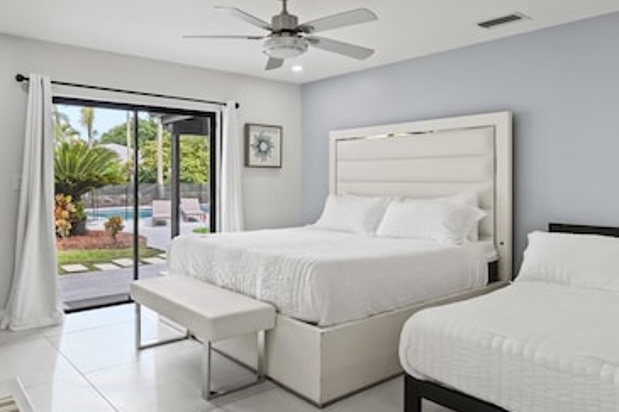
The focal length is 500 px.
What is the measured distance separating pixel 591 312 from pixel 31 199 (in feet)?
14.2

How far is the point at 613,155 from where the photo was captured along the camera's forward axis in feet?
13.0

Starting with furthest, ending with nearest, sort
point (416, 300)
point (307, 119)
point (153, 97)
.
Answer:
point (307, 119)
point (153, 97)
point (416, 300)

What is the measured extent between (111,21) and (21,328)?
8.95 ft

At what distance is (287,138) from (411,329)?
4.16 metres

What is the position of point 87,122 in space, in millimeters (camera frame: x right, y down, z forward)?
(-2247, -845, 4937)

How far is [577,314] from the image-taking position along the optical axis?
2793mm

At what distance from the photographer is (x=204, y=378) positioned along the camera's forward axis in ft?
10.8

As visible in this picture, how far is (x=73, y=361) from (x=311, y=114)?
410cm

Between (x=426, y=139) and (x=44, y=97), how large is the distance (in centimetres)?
365

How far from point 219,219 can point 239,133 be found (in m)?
1.06

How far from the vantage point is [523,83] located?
175 inches

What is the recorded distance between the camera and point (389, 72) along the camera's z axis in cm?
553

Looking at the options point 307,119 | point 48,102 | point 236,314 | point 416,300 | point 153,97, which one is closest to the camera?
point 236,314

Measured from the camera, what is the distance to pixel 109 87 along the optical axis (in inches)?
192

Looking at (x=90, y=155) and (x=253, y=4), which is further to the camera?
(x=90, y=155)

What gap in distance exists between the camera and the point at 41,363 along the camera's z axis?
11.8 feet

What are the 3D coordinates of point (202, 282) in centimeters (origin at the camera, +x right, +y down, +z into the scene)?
(-84, 58, 395)

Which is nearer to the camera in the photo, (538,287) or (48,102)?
(538,287)

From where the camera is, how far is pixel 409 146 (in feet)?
17.2

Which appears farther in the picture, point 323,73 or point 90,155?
point 323,73

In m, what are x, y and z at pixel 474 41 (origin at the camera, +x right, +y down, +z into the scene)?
(1.53, -1.54, 4.64)

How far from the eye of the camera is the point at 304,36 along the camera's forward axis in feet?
10.8
